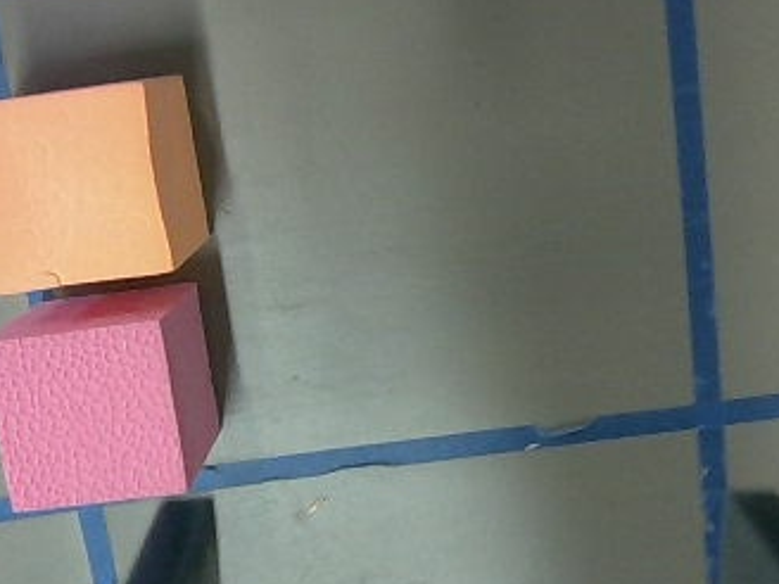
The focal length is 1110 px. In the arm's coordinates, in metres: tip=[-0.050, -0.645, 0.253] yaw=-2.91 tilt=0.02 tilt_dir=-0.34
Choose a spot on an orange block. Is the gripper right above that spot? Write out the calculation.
Orange block: pixel (84, 191)
Where the gripper would land: (451, 242)
Offset right in the picture ≈ -0.115 m
Offset up in the picture ≈ 0.027 m
Picture right, in the arm's axes = (cos(yaw), sin(yaw)) = (cos(-2.91), sin(-2.91)) = (-0.973, -0.230)
Picture up, in the arm's axes = (-sin(yaw), cos(yaw)) = (0.230, -0.973)
Move = offset right × picture right + offset up × picture up = -0.115 × (-0.973, -0.230) + 0.027 × (0.230, -0.973) = (0.118, 0.000) m
Target = tip + move = (-0.050, -0.645) + (0.118, 0.000) = (0.068, -0.645) m
Length of the move = √(0.118² + 0.000²) = 0.118 m
Lined up (within 0.02 m)? 0.118 ≥ 0.02, so no
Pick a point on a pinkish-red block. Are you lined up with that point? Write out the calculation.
Pinkish-red block: pixel (100, 390)
Where the gripper would land: (451, 242)
Offset right in the picture ≈ -0.115 m
Offset up in the picture ≈ -0.039 m
Picture right, in the arm's axes = (cos(yaw), sin(yaw)) = (cos(-2.91), sin(-2.91)) = (-0.973, -0.230)
Picture up, in the arm's axes = (-sin(yaw), cos(yaw)) = (0.230, -0.973)
Move = offset right × picture right + offset up × picture up = -0.115 × (-0.973, -0.230) + (-0.039) × (0.230, -0.973) = (0.103, 0.064) m
Target = tip + move = (-0.050, -0.645) + (0.103, 0.064) = (0.053, -0.581) m
Length of the move = √(0.103² + 0.064²) = 0.121 m
Lined up (within 0.02 m)? 0.121 ≥ 0.02, so no
